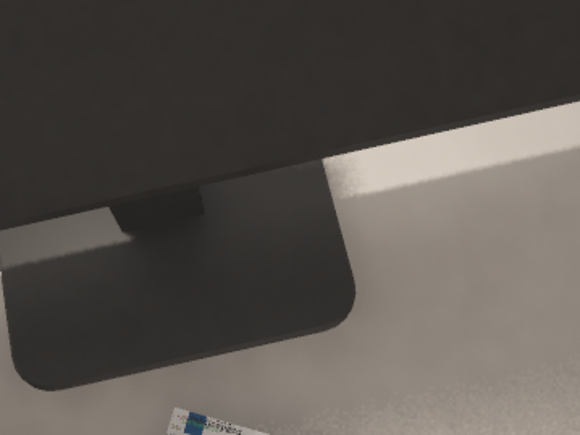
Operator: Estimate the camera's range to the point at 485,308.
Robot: 58.4 centimeters
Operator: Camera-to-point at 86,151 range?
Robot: 44.9 centimeters
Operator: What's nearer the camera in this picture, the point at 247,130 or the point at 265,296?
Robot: the point at 247,130
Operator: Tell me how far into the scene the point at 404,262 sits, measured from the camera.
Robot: 59.4 centimeters
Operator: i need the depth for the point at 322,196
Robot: 59.9 centimeters
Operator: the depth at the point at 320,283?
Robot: 57.9 centimeters
